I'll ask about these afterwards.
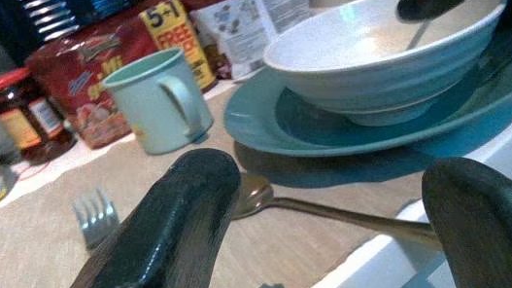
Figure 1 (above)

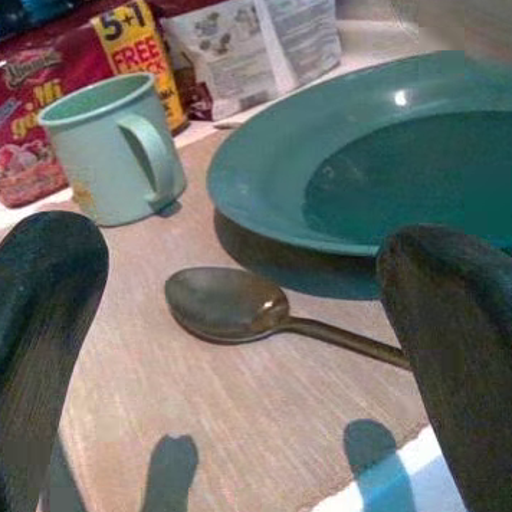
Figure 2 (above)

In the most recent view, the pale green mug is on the left.
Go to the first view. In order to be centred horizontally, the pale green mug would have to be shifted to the right.
